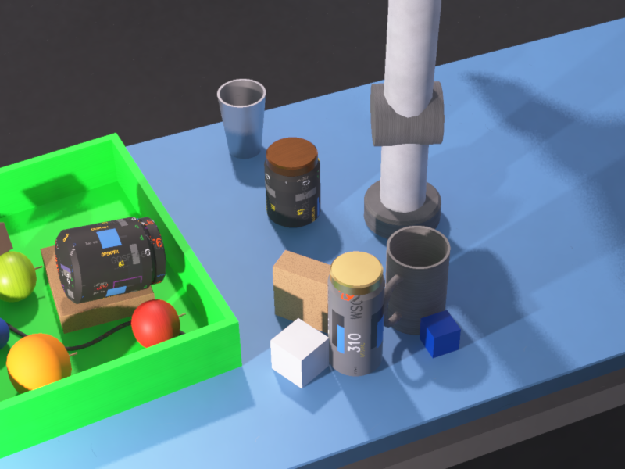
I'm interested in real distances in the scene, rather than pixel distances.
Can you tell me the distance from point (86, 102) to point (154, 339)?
1.833m

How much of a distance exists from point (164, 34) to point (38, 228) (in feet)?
6.044

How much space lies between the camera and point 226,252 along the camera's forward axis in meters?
1.603

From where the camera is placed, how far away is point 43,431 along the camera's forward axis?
1365 mm

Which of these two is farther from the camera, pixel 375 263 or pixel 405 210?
pixel 405 210

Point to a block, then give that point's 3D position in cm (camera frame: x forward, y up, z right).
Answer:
[440,334], at (144.2, -11.6, 14.9)

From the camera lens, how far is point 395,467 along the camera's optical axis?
100.3cm

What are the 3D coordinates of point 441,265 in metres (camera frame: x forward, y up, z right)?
(1.424, -0.036, 0.148)

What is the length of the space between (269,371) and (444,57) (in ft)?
6.533

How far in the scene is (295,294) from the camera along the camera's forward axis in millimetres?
1474

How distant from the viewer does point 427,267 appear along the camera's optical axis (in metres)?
1.417

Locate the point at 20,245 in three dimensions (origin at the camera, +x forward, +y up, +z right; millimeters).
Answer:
(1615, -14, -381)

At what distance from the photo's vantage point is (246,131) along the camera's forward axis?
1.708 metres

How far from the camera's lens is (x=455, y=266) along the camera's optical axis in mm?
1578

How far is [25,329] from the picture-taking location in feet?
4.926

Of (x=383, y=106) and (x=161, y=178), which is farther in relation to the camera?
(x=161, y=178)

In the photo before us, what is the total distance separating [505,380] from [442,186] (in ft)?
1.163

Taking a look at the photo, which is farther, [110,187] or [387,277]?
[110,187]
